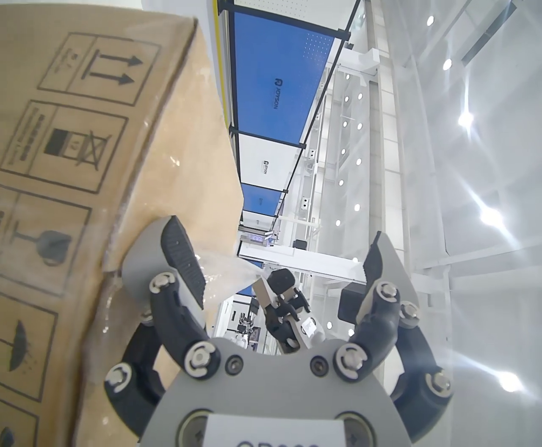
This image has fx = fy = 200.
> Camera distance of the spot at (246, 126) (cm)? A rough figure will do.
291
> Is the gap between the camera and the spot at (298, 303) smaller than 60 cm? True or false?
true
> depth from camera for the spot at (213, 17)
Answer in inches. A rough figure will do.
63
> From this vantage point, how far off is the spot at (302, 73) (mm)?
2122
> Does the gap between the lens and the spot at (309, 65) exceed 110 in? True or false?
false
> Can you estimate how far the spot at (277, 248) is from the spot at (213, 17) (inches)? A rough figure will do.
245
